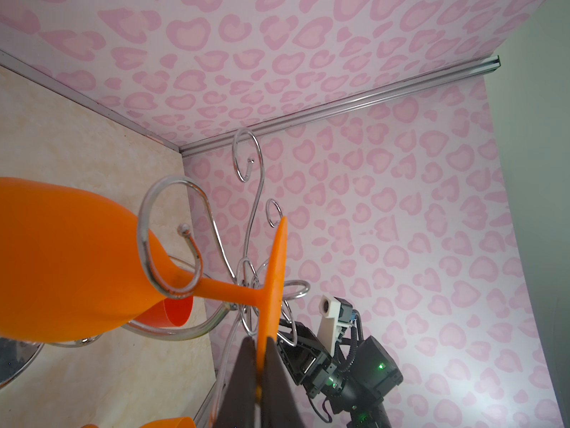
What's the camera depth reading for pixel (68, 46)? Use inches. Just the number.
13.2
At what distance from the camera does pixel (204, 34) appear? Use inches. Just the number.
15.7
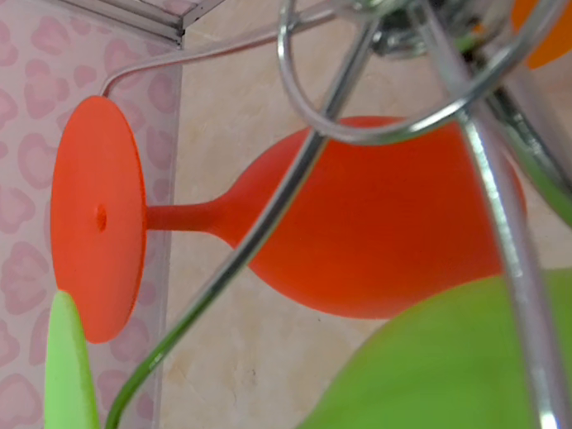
What's the camera depth reading for pixel (150, 22)? Use inches. Just the number.
31.4
At what distance from the camera does pixel (30, 264) appear? Use inches. Just the number.
26.4
